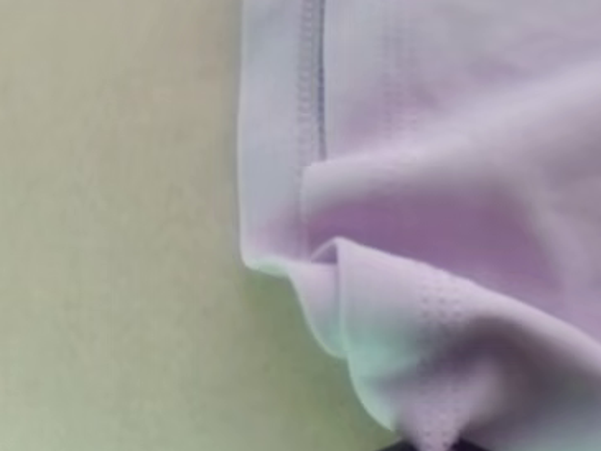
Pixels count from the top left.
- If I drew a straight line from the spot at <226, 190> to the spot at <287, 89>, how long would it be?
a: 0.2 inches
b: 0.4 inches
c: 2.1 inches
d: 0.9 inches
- d: 0.9 inches
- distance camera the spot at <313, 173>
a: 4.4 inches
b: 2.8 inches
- a: 4.4 inches
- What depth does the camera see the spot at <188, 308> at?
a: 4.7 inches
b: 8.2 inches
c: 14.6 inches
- a: 4.7 inches
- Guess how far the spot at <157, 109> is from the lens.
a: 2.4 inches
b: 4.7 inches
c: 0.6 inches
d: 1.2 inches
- b: 4.7 inches
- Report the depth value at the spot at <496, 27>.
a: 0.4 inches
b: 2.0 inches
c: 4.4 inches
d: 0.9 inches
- c: 4.4 inches
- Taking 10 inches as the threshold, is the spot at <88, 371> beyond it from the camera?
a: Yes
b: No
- b: No
